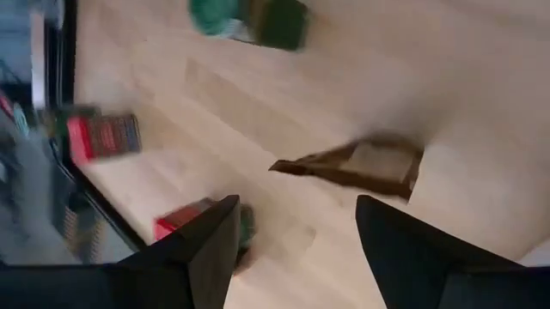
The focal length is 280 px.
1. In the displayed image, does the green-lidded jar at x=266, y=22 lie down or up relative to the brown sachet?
up
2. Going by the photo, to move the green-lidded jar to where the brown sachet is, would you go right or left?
right
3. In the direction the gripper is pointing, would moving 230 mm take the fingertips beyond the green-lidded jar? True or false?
true
